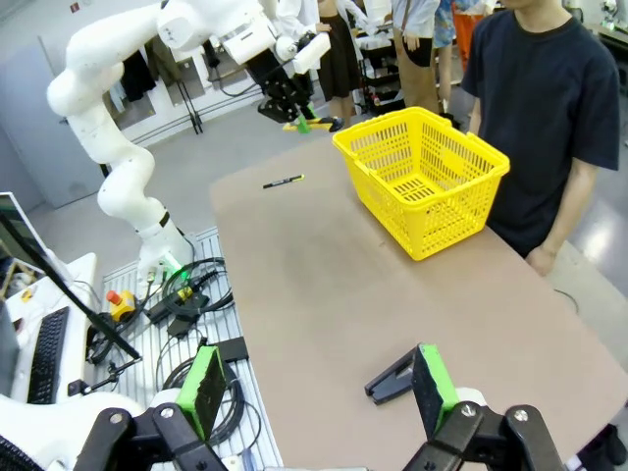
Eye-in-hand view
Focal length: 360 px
1. What distance is the point at (393, 80) from the camera at? (in cm)
Maybe 280 cm.
2. If I drew a straight line from the point at (250, 447) to the point at (393, 80), how long would it be? (in cm)
Best guess: 294 cm.
3. What is the true 3D distance from the point at (107, 270) to the point at (31, 122)? (in cm)
The distance is about 212 cm.
4. I need to know which of the point at (250, 447) and the point at (189, 236) is farther from the camera.
the point at (189, 236)
